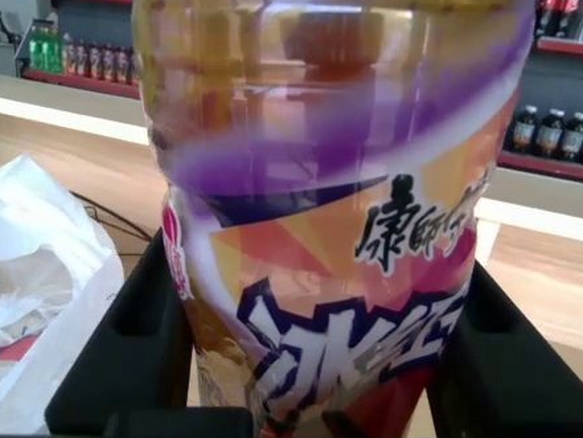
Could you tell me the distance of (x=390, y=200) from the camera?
6.4 centimetres

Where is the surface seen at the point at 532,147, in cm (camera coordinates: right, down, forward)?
(85.5, -25.4, 157.8)

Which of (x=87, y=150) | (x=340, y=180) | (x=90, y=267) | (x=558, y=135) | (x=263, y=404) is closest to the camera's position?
(x=340, y=180)

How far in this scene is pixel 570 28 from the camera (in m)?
1.479

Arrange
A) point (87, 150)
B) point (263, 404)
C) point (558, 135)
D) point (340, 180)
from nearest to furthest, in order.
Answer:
point (340, 180) → point (263, 404) → point (87, 150) → point (558, 135)

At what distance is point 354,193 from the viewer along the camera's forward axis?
0.062 m

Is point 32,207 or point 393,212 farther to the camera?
point 32,207

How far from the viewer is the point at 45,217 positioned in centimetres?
35.8

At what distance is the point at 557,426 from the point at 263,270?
50 mm

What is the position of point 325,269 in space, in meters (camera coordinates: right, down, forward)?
(0.005, 0.008, 0.067)

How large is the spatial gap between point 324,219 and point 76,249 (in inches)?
13.58

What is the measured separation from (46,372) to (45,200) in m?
0.163

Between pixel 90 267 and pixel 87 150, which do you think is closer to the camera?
pixel 90 267

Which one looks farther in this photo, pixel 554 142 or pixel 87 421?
pixel 554 142

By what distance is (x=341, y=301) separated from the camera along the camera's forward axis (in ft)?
0.228

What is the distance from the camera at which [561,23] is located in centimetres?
148.1

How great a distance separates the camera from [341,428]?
0.083m

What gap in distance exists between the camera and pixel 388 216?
0.064 meters

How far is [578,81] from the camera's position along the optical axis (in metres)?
1.626

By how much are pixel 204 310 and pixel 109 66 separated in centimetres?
205.6

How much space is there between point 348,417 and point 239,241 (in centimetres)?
4.1

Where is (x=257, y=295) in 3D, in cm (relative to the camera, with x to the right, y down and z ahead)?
(-0.6, 1.3, 7.1)

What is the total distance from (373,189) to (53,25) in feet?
7.317
